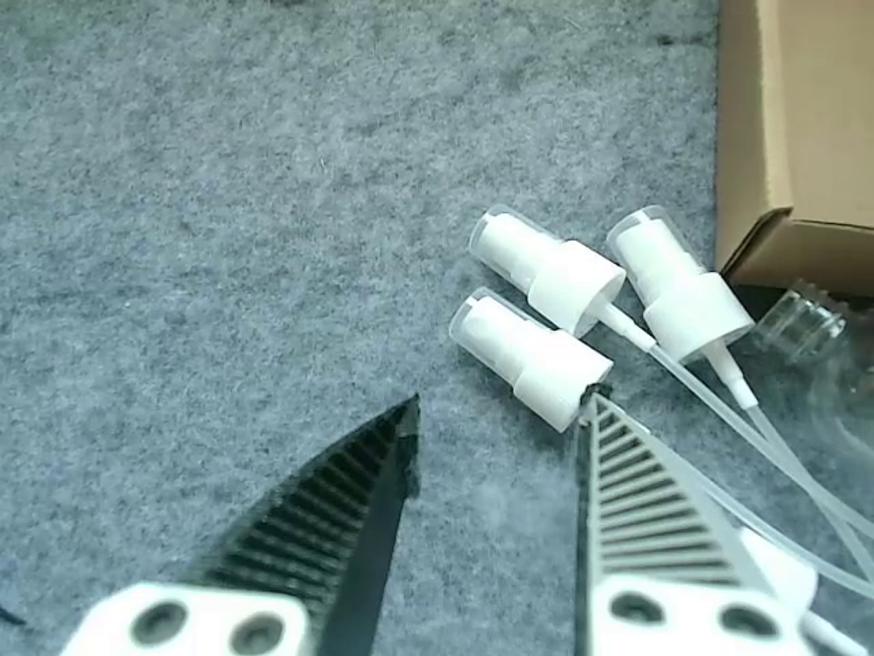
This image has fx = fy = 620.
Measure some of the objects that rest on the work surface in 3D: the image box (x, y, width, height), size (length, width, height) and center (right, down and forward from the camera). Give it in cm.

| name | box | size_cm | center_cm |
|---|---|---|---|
| white spray pump | [449, 288, 164, 144] | [4.2, 2.1, 2.1] | [2.3, 0.8, 16.7] |

